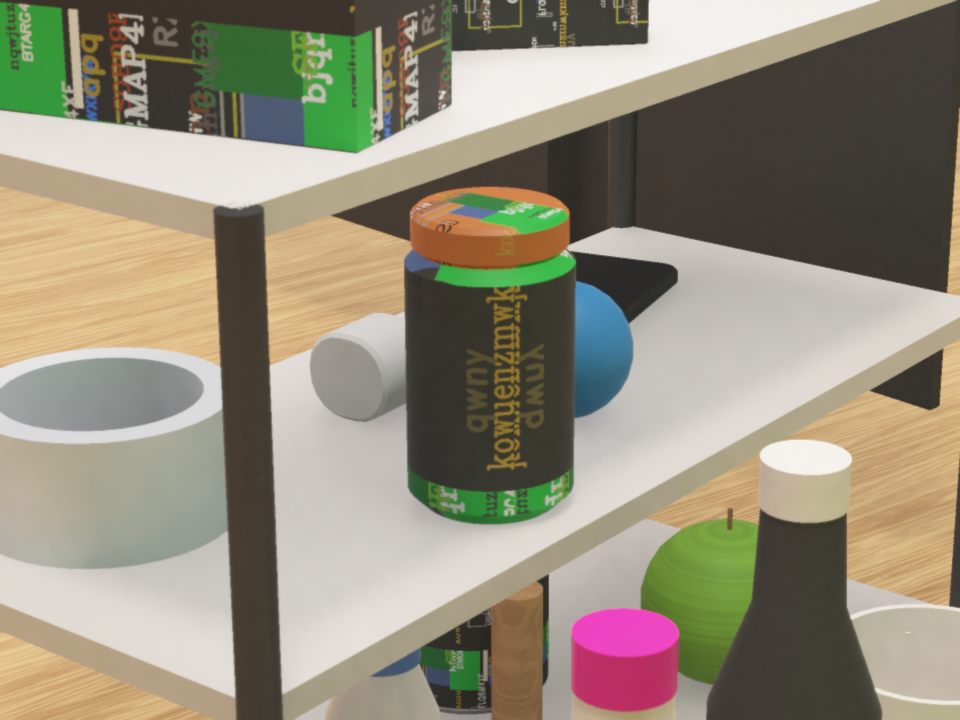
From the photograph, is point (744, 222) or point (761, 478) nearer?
point (761, 478)

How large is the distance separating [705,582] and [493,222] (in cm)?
28.3

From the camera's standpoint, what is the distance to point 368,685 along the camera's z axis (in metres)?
0.87

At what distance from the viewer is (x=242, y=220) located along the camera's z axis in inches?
26.51

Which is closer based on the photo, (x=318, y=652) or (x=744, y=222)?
(x=318, y=652)

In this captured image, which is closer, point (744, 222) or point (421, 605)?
point (421, 605)

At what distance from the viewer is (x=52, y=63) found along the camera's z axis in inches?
30.51

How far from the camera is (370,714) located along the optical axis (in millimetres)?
872

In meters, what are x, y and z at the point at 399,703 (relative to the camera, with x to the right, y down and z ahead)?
(-0.030, 0.128, 0.874)

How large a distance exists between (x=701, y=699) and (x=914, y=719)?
16.6 centimetres

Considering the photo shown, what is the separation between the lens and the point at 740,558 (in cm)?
105.7

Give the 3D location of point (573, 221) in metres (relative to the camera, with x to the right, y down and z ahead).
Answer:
(0.055, -0.081, 1.371)

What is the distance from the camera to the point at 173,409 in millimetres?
896

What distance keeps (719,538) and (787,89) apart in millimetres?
283

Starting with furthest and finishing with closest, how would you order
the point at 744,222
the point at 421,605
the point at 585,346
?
the point at 744,222, the point at 585,346, the point at 421,605

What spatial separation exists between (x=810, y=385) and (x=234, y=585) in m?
0.36

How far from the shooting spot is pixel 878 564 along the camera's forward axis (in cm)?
123.8

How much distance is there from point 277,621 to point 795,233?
0.60 m

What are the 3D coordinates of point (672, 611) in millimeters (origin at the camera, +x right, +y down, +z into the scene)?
(87, 113, 1059)

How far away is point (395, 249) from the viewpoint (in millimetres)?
1763

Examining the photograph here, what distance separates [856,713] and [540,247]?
195 mm

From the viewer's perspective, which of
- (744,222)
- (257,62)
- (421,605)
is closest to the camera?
(257,62)

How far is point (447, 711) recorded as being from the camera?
1.06 meters
